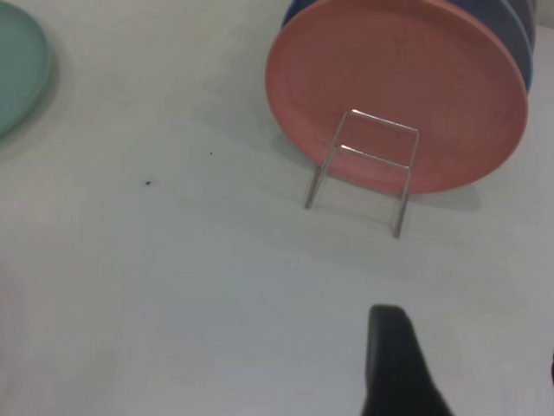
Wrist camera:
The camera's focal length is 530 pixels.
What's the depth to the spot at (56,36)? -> 573 millimeters
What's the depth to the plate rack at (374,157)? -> 475 millimeters
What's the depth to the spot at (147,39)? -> 575 millimeters
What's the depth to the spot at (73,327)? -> 432 millimeters
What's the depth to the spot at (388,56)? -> 389 millimeters
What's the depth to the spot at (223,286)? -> 450 millimeters
